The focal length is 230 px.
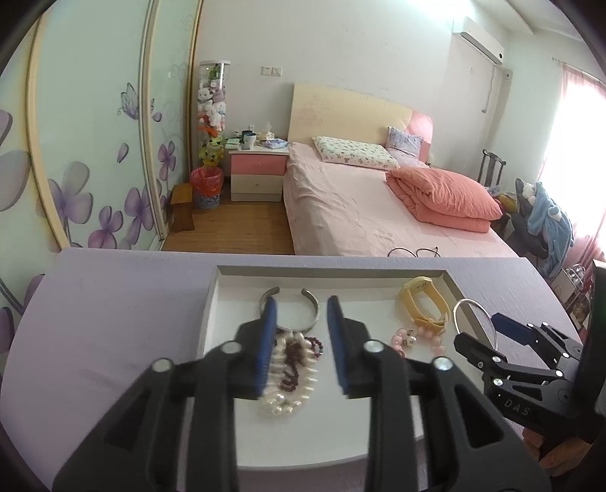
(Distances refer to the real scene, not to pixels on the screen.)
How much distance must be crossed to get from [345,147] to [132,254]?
173.6 cm

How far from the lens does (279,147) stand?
1738 mm

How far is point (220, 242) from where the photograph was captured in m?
1.457

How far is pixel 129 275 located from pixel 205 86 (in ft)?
5.762

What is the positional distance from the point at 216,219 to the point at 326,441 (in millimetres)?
1668

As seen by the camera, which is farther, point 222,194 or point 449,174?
point 222,194

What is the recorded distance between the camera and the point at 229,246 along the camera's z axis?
1.443 metres

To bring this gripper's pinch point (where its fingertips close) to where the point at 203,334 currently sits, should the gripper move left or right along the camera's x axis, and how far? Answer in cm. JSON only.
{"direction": "left", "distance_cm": 9.1}

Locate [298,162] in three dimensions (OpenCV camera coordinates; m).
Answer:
(-0.028, -0.596, 1.567)

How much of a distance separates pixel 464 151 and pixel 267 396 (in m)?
3.198

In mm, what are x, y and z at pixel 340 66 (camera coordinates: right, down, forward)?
(337, -1581, 1568)

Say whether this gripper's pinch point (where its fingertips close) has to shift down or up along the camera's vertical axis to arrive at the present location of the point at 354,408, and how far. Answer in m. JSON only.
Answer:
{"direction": "down", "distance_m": 0.116}

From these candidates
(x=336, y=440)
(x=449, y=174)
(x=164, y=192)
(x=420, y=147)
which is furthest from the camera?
(x=420, y=147)

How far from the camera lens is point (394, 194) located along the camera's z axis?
1.398 metres

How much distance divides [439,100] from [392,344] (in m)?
2.689

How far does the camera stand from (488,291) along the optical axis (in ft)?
1.086

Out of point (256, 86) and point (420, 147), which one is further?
point (420, 147)

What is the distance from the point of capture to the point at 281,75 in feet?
5.134

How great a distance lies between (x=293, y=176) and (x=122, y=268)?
1372 mm

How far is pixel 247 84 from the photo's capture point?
1.568 metres

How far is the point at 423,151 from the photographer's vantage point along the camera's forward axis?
81.04 inches

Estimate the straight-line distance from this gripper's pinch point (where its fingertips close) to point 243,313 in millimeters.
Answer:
136

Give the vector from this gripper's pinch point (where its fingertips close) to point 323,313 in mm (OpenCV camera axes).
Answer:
(24, 43, 129)

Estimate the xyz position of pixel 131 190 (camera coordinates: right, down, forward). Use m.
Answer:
(-0.873, -0.286, 0.932)

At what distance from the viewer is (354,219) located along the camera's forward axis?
1.056m

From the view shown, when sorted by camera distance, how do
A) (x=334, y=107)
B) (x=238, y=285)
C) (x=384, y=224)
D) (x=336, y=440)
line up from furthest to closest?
(x=334, y=107)
(x=384, y=224)
(x=238, y=285)
(x=336, y=440)

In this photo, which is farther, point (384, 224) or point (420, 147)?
point (420, 147)
